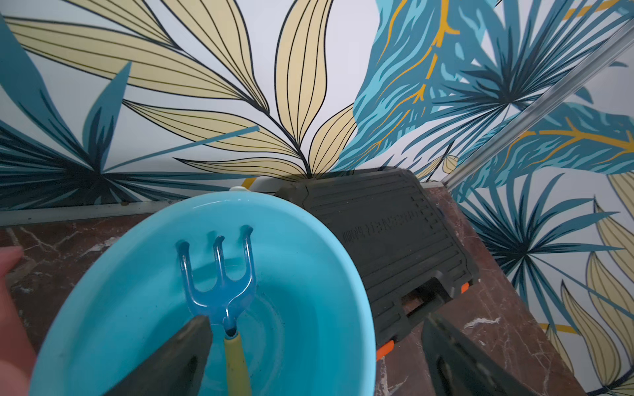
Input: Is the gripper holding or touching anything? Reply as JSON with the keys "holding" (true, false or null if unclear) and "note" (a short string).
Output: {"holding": false, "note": "The dark gripper fingers at the bottom edge are apart, with nothing clearly held between them."}
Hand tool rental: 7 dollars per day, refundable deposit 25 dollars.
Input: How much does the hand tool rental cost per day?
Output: 7 dollars per day.
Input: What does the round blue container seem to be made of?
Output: It seems to be made of smooth plastic.
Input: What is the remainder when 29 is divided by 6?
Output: The remainder is 5, because 6 times 4 is 24 and 29 minus 24 is 5.
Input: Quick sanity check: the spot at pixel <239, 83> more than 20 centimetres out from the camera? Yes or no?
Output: yes
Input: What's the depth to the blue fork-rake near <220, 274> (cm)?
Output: 23.8
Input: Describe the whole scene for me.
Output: A light blue bowl with a small garden fork inside sits on a dark brown, marble-look surface, with a dark case behind it. The walls are covered in a leafy pattern of teal, cream and yellow on white. Two dark, blurry gripper fingers show at the bottom, and something pink is at the left edge.
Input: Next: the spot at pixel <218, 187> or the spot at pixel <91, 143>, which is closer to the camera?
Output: spot at pixel <91, 143>
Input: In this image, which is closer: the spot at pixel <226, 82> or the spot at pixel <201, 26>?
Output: spot at pixel <201, 26>
